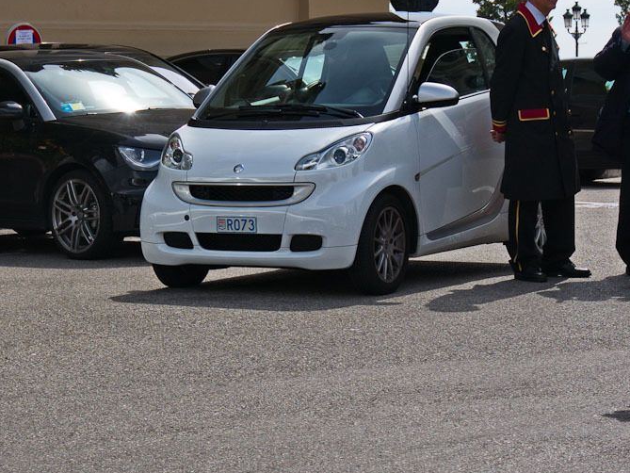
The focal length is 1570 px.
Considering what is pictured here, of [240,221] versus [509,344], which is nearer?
[509,344]

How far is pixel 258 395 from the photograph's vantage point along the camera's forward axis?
666cm

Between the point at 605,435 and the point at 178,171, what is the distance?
445 centimetres

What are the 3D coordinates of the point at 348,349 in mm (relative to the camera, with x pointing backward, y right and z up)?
(-7730, 166, -551)

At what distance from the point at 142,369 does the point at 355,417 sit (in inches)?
54.2

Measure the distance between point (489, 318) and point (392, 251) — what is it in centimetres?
118

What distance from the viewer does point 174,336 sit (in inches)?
319

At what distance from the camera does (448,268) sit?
11461mm

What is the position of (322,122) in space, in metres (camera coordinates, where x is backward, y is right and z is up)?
(-9.68, 0.05, 0.70)

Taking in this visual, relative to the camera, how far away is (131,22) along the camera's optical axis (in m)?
23.9

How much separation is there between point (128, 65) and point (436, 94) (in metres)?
4.62

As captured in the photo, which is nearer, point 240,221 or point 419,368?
point 419,368

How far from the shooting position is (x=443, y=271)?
440 inches

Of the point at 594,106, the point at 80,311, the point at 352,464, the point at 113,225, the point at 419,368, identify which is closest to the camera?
the point at 352,464

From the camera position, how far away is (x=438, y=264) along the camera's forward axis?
38.6ft

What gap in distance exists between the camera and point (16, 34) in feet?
65.2

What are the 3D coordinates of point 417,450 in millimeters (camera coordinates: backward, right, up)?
(-5696, 369, -771)

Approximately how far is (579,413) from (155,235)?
4114 millimetres

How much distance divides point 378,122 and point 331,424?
12.6 feet

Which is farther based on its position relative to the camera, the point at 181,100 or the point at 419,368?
the point at 181,100

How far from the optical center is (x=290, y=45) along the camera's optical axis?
10.6 m

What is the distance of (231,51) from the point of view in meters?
18.7

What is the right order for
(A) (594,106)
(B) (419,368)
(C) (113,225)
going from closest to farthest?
(B) (419,368)
(C) (113,225)
(A) (594,106)
